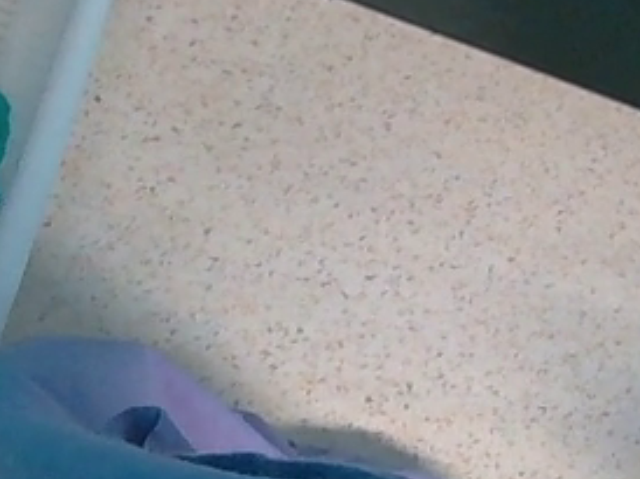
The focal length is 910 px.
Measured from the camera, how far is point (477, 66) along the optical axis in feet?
2.084

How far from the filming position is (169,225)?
0.488 metres

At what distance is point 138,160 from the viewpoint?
499mm

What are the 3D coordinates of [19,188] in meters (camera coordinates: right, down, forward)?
(-0.113, -0.019, 0.350)

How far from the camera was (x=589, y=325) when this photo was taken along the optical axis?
0.563m

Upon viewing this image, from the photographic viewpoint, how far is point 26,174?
0.354 metres

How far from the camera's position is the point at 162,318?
461mm

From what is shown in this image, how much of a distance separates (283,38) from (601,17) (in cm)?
21.7

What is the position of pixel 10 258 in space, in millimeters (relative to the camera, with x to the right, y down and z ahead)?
(-112, 7, 337)

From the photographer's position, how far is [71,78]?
1.251ft

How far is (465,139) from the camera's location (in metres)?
0.599

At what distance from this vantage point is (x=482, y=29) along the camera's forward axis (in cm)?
62.9

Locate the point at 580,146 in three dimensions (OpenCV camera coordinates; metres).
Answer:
(0.185, -0.066, 0.637)

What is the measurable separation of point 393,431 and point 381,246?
0.363ft

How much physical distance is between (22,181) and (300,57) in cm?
26.4

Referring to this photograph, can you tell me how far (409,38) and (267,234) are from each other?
199 mm
